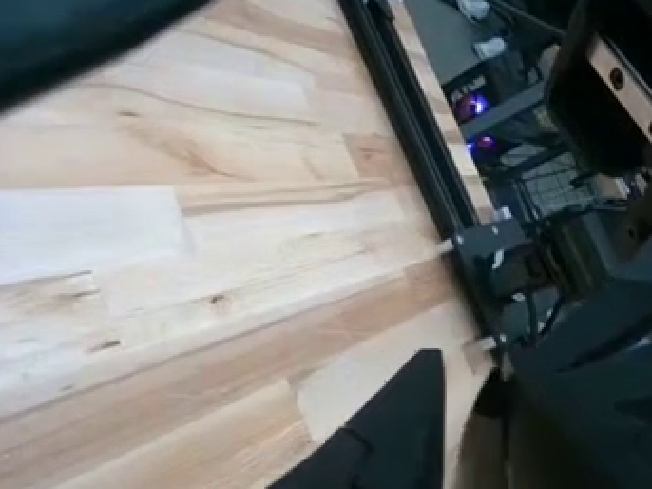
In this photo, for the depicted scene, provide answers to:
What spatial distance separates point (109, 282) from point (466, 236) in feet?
1.32

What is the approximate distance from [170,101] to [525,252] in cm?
37.6

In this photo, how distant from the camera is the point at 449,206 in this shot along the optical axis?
661 mm

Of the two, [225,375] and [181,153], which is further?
[181,153]

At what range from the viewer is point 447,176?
0.69 meters

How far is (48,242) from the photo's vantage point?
1.038 feet

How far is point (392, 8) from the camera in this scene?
2.551 feet

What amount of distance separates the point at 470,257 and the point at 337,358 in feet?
0.81

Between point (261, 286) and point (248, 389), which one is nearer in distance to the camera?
point (248, 389)

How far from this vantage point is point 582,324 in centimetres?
13.2

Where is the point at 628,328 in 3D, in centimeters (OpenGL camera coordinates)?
(6.8, -1.9, -13.0)

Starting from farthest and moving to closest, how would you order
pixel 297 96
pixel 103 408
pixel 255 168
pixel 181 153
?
pixel 297 96, pixel 255 168, pixel 181 153, pixel 103 408

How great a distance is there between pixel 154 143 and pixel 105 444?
184 mm

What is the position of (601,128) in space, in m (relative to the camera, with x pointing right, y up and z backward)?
(0.088, 0.037, -0.188)

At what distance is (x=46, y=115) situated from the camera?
34.8 cm

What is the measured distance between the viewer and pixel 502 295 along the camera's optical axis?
623 mm

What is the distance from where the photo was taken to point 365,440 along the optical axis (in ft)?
0.23

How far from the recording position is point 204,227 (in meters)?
0.40

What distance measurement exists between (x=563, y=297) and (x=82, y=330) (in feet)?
1.55

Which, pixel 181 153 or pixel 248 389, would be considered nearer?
pixel 248 389

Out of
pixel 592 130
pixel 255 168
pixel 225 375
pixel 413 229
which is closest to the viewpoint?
pixel 592 130

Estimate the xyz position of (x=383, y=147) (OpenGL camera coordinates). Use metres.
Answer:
(0.060, 0.098, -0.632)

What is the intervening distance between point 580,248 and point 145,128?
1.346 feet
